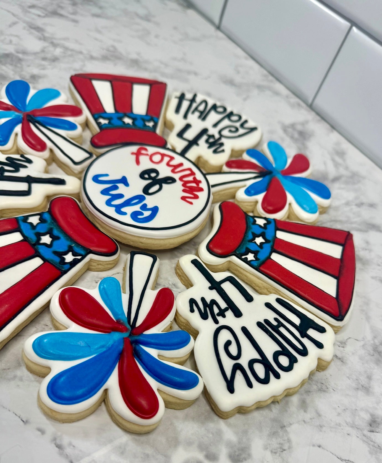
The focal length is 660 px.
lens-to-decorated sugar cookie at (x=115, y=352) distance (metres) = 0.332
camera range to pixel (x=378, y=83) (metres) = 0.460
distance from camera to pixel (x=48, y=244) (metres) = 0.362
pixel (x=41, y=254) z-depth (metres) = 0.357
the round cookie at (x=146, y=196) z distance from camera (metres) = 0.390
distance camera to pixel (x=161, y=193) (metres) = 0.393
